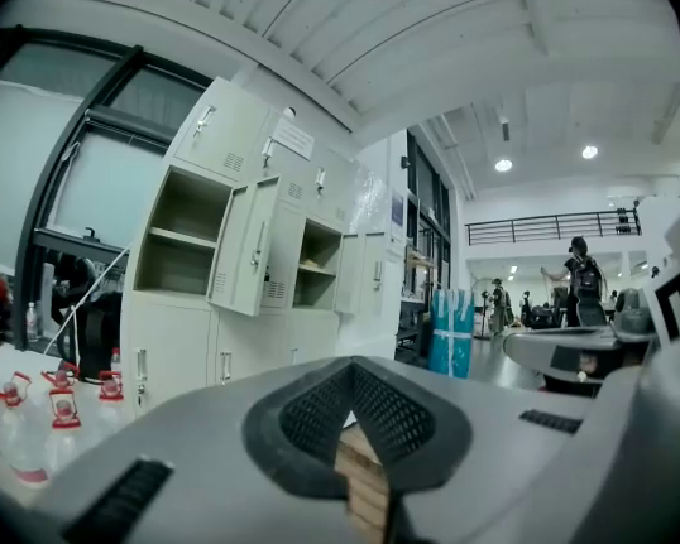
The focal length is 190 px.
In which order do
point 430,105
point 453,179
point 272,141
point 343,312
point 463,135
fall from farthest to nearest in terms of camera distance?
point 453,179, point 463,135, point 430,105, point 343,312, point 272,141

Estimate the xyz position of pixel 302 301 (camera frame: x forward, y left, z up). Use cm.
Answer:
(125.4, 24.9, -19.5)

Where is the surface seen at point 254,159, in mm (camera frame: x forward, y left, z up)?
(669, 351, 454)

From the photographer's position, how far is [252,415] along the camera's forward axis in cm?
5.5

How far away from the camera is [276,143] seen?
2.385ft

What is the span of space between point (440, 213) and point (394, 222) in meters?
3.238

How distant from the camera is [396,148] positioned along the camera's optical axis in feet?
7.931

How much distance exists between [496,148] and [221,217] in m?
6.616

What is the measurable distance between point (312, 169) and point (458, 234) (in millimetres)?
5760

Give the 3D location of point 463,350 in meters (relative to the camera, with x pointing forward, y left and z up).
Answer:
(1.486, -1.115, -0.729)

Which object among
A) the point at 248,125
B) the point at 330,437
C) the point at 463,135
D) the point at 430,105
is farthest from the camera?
the point at 463,135

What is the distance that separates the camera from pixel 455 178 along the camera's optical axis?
5141 mm

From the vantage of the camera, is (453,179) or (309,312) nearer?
(309,312)

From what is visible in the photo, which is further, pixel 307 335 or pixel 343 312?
pixel 343 312

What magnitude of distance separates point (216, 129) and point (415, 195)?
142.03 inches

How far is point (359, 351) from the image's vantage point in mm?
1010

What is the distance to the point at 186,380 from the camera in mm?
496

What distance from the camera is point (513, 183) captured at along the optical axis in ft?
15.859

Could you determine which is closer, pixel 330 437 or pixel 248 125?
pixel 330 437

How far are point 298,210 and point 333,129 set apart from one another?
132.3 cm

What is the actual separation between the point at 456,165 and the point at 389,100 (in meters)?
4.815

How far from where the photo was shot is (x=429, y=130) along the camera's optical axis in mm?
3656

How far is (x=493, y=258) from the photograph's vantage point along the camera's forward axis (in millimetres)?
5300
